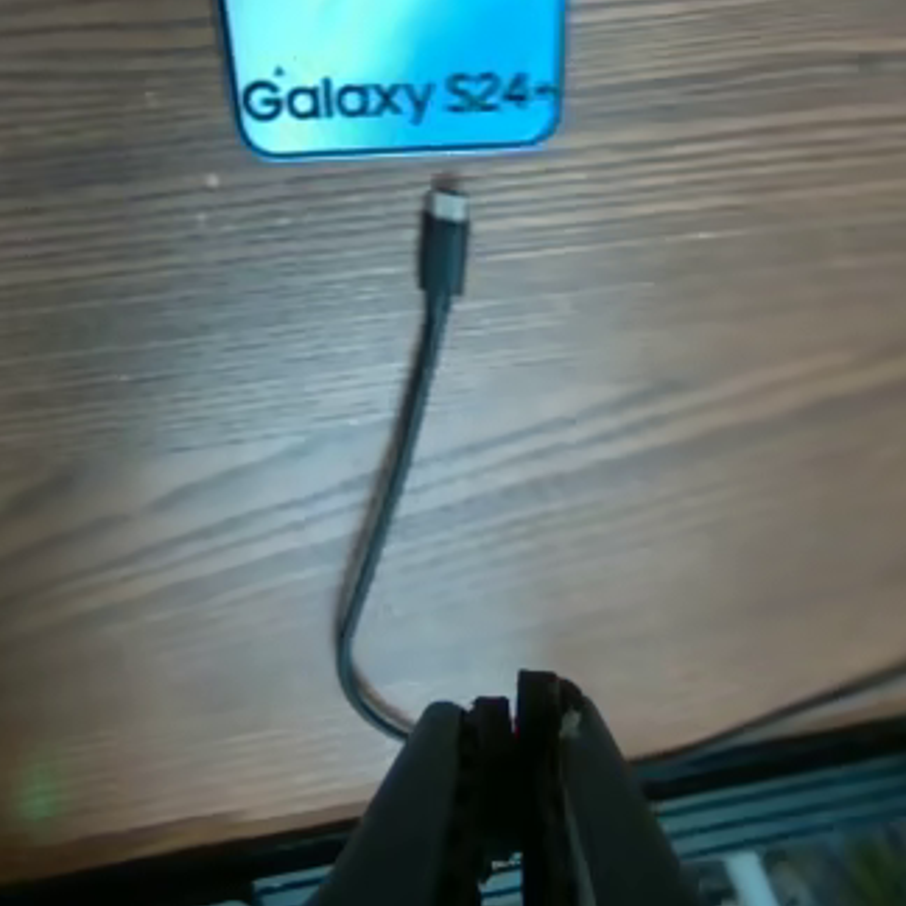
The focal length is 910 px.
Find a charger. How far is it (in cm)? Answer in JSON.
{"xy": [446, 239], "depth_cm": 22.9}
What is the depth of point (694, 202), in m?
0.240
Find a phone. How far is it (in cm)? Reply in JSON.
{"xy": [392, 34], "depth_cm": 19.5}
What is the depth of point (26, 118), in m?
0.200
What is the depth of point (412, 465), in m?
0.278
